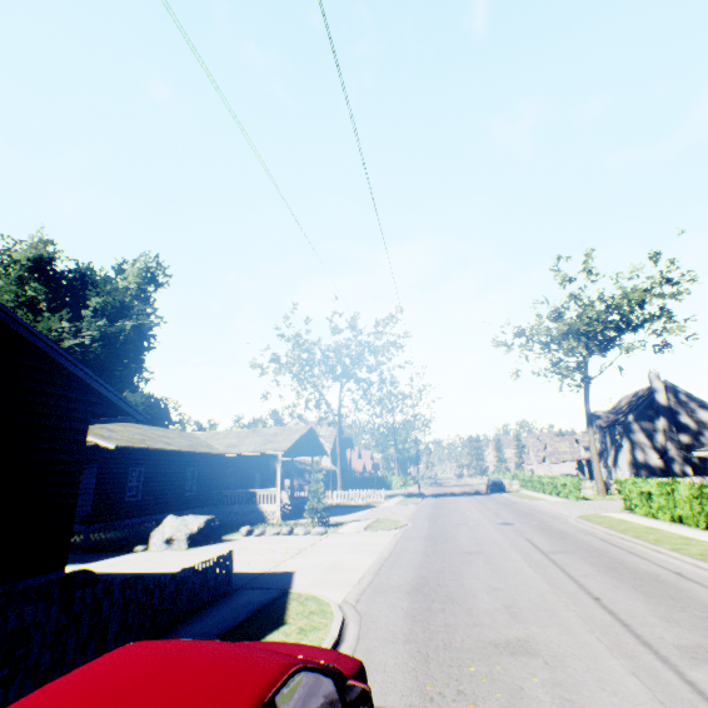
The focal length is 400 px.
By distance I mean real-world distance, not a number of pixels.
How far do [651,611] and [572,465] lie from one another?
2417 inches

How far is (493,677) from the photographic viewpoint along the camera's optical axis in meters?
5.65

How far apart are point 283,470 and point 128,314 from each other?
2484 centimetres

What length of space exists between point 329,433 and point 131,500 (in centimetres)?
4217

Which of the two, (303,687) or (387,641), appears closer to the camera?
(303,687)

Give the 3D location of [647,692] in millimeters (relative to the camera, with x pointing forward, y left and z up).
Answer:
(5072, -3729, -4297)

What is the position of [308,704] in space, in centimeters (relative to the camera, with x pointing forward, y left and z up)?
(282, 31, -242)

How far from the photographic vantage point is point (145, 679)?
8.08 ft

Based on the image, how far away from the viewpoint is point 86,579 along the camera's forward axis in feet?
37.0

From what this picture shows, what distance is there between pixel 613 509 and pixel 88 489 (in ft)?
96.1

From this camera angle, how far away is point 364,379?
136 feet

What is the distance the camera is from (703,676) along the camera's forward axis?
5.37m

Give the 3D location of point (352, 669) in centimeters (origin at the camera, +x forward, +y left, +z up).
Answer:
(384, 1, -298)

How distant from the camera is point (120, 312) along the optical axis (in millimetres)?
41884

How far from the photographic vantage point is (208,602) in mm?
9321

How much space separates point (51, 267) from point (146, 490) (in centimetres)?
2989

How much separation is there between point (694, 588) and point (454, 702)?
7649 mm

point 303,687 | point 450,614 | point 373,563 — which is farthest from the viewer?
point 373,563

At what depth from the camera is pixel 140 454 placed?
21.7 metres

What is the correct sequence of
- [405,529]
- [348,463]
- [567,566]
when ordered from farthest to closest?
[348,463], [405,529], [567,566]

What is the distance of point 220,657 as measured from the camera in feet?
9.15

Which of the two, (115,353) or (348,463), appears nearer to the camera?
(115,353)

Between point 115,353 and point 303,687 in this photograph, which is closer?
point 303,687
